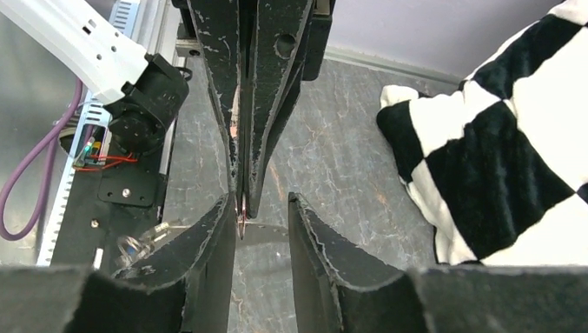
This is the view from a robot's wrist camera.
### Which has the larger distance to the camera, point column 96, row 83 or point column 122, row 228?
point column 122, row 228

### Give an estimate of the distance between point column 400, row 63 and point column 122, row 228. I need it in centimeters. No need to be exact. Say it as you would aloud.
sixty-six centimetres

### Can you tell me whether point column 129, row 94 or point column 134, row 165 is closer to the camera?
point column 129, row 94

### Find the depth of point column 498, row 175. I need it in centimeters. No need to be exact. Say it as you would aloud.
fifty-one centimetres

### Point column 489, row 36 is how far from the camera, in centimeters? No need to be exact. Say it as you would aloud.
seventy-seven centimetres

